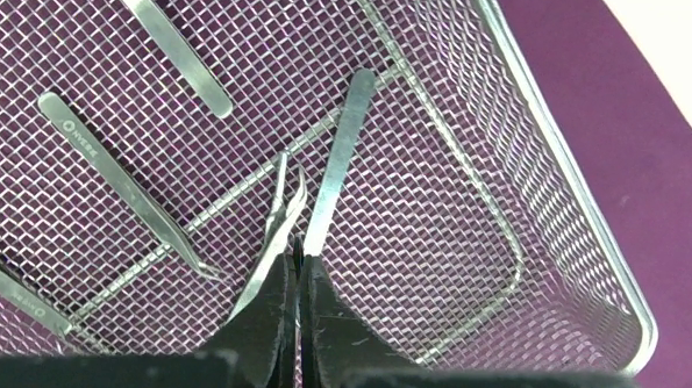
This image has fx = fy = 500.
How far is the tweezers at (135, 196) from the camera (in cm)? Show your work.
Real span ≈ 11.6 cm
Edges: (41, 95), (211, 278)
Apparent span = sqrt((211 - 41)^2 + (278 - 95)^2) = 250 px
Depth = focal length * real span / apparent span = 500 * 11.6 / 250 = 23.2 cm
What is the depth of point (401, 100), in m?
0.24
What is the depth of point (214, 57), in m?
0.22
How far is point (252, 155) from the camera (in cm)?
24.0
